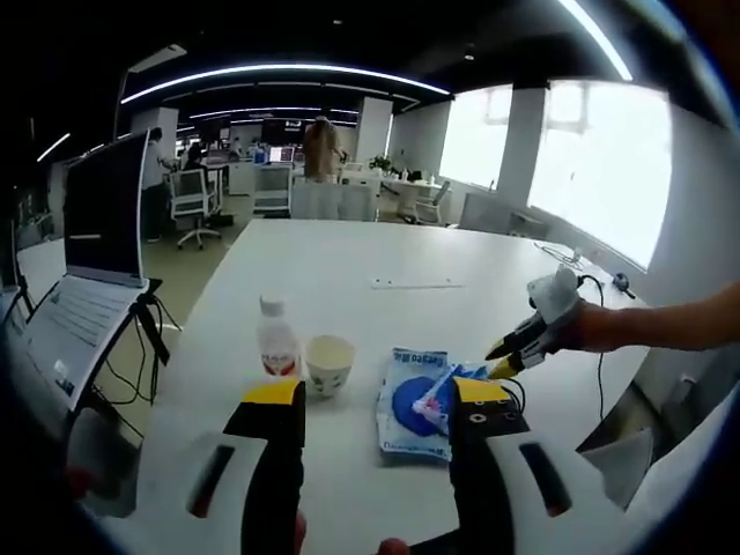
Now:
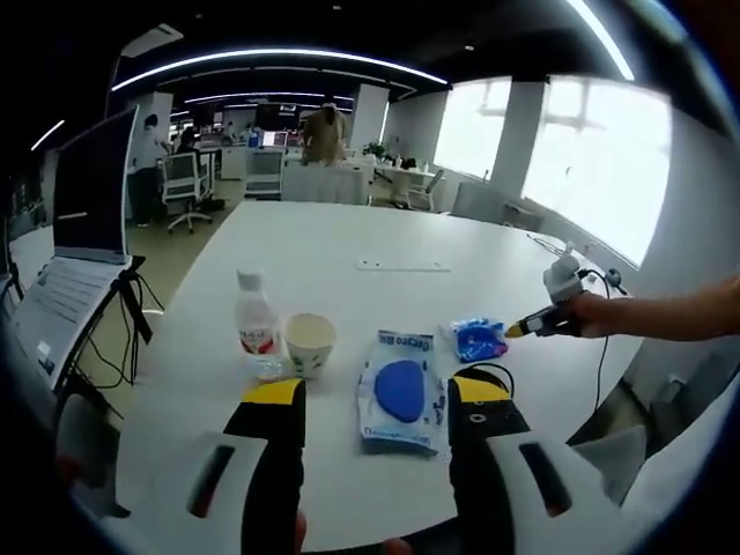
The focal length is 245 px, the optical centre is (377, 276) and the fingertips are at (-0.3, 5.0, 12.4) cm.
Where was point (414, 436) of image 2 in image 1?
[431, 448]
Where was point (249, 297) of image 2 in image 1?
[271, 323]
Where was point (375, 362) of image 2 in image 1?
[391, 379]
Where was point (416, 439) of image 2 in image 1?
[433, 452]
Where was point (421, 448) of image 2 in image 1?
[437, 459]
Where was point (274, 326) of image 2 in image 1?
[296, 349]
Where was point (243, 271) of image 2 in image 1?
[266, 298]
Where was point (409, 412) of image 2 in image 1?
[425, 426]
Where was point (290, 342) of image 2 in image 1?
[311, 364]
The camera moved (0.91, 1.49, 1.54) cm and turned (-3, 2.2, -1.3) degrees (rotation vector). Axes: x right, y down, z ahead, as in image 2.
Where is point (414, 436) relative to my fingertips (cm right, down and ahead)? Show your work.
Match in image 1: (431, 448)
Lens distortion: too large to triangulate
Depth: about 26.7 cm
Right of the camera: about 4.9 cm
Down from the camera: about 20.9 cm
From the fingertips = (right, down, depth) - fingertips = (4.9, 20.9, 26.7) - (-0.3, 5.0, 12.4) = (5.2, 15.9, 14.3) cm
Between the fingers? no
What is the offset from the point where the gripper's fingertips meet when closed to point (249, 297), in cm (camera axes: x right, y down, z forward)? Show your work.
Match in image 1: (271, 323)
Lens distortion: too large to triangulate
Depth: about 24.4 cm
Right of the camera: about -14.2 cm
Down from the camera: about 2.4 cm
From the fingertips = (right, down, depth) - fingertips = (-14.2, 2.4, 24.4) - (-0.3, 5.0, 12.4) = (-13.9, -2.6, 12.0) cm
Between the fingers? no
